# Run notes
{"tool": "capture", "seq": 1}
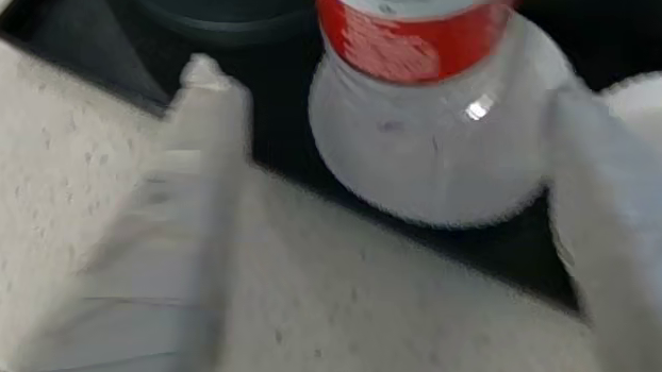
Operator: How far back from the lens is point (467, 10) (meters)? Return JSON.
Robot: {"result_m": 0.184}
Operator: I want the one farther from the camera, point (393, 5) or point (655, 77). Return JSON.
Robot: {"result": "point (655, 77)"}
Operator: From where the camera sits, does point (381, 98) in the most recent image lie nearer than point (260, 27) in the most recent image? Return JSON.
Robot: {"result": true}
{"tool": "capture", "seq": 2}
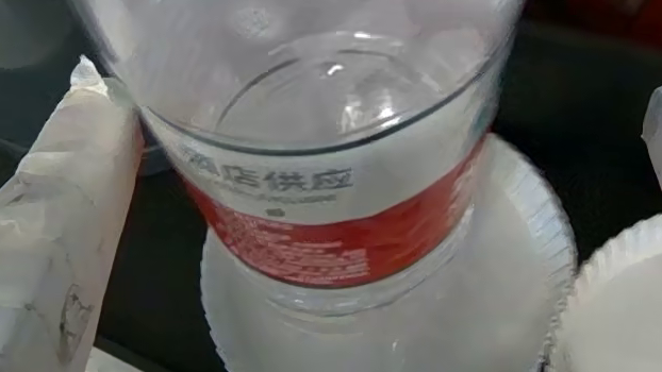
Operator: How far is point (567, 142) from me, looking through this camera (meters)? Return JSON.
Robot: {"result_m": 0.203}
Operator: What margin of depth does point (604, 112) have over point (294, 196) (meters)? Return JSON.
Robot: {"result_m": 0.085}
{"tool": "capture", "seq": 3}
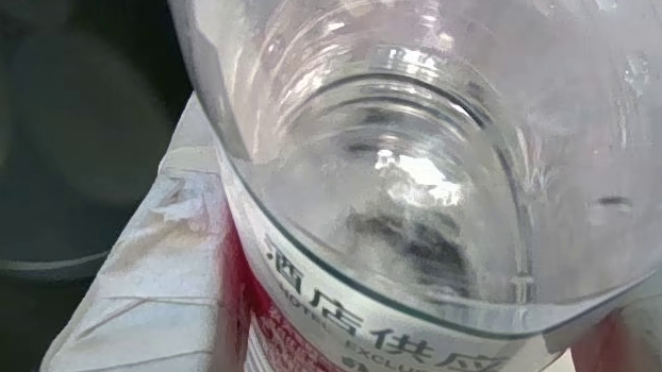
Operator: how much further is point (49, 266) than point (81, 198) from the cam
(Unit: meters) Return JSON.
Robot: {"result_m": 0.035}
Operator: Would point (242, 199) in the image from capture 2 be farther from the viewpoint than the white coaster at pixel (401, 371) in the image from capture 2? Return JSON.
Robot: {"result": false}
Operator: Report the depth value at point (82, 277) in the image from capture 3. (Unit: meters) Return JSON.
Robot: {"result_m": 0.255}
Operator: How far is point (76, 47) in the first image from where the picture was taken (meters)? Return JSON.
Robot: {"result_m": 0.310}
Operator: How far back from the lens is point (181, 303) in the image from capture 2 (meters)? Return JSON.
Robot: {"result_m": 0.208}
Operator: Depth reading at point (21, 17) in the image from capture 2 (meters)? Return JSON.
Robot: {"result_m": 0.161}
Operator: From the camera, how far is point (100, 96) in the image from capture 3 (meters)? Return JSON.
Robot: {"result_m": 0.175}
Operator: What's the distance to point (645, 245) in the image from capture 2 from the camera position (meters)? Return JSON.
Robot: {"result_m": 0.186}
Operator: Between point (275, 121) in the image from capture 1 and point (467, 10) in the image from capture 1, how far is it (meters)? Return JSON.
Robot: {"result_m": 0.119}
